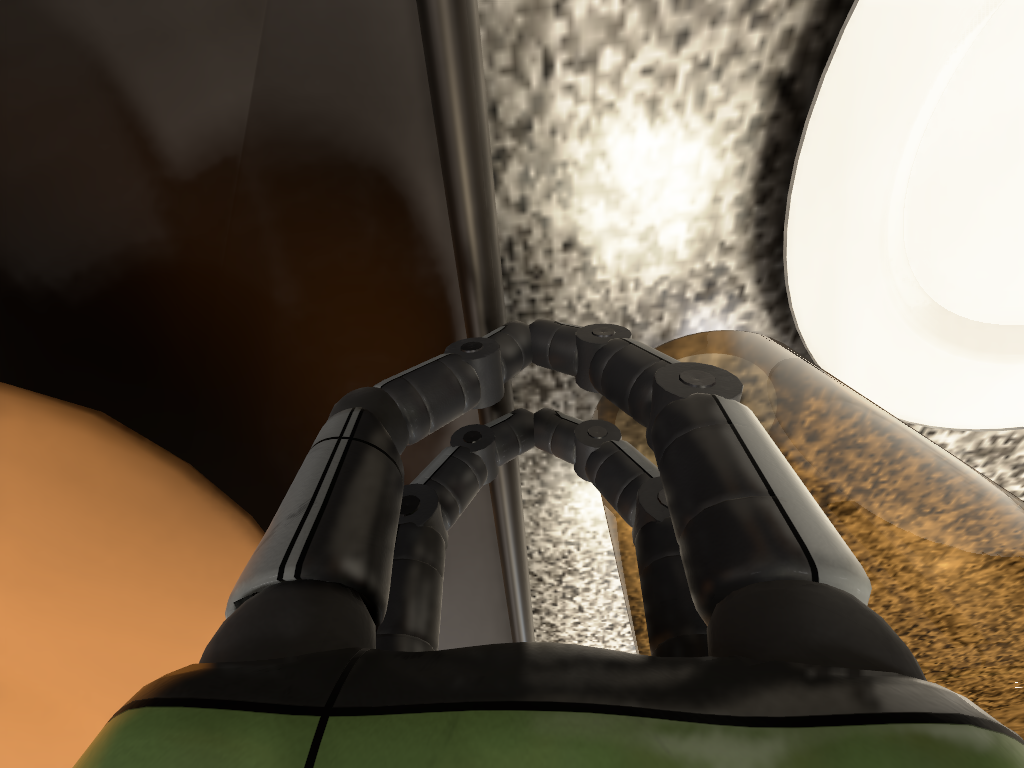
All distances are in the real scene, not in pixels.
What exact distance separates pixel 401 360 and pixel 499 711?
172 millimetres

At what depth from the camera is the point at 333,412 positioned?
8.1 cm

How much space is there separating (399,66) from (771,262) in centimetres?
17.0

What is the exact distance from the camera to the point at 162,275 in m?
0.168

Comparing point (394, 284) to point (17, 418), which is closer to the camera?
point (17, 418)

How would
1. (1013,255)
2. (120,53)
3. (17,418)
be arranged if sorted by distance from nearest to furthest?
(17,418) < (120,53) < (1013,255)

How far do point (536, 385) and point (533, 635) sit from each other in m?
0.233

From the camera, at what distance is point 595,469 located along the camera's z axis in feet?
0.380

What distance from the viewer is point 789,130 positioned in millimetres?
138

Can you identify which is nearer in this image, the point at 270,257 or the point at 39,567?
the point at 39,567

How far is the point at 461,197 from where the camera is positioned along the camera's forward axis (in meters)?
0.110

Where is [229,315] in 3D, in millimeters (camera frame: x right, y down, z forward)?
(-139, -34, 177)

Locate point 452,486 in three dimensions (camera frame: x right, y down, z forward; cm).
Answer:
(-1.8, 3.1, 11.0)

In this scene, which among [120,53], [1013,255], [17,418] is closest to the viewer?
[17,418]

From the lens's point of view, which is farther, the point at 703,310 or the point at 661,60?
the point at 703,310

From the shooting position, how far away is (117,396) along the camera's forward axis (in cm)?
20.5

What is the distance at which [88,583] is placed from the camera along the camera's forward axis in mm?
105

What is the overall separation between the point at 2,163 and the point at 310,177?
0.127 metres

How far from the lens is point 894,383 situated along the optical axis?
0.171m

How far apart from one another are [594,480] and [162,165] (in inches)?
8.19

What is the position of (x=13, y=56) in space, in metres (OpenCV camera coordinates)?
(-0.180, -0.118, 0.130)

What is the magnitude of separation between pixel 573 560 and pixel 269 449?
0.223 m

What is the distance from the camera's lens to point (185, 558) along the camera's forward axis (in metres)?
0.104
